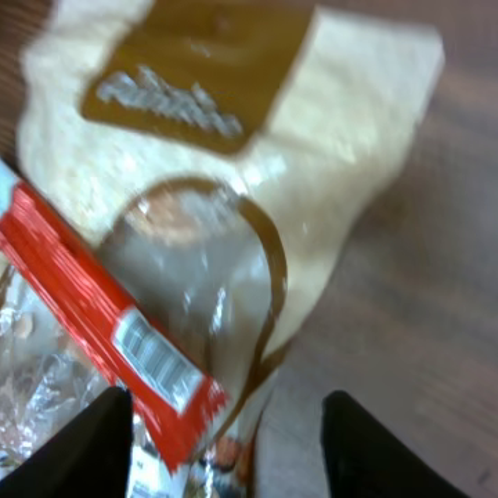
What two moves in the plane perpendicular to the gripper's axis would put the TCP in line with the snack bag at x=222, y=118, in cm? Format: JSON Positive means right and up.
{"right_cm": -0.4, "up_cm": 4.8}

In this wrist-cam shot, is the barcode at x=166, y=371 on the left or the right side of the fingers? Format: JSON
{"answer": "left"}

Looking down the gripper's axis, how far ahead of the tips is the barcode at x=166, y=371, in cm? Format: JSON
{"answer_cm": 3.4}

